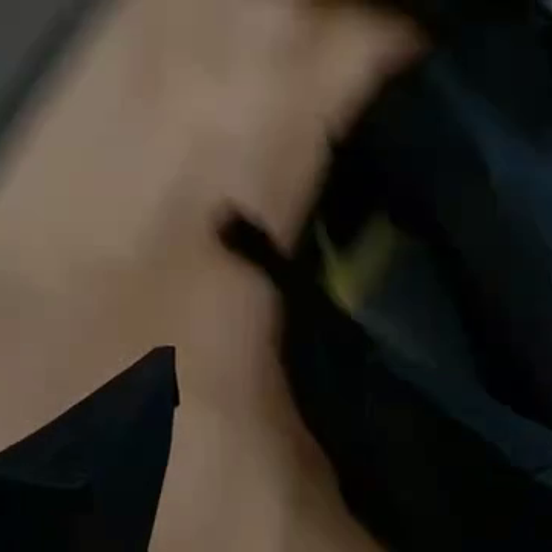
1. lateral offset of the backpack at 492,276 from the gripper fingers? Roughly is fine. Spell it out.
right eleven centimetres
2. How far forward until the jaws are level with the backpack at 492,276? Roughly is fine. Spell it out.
ten centimetres
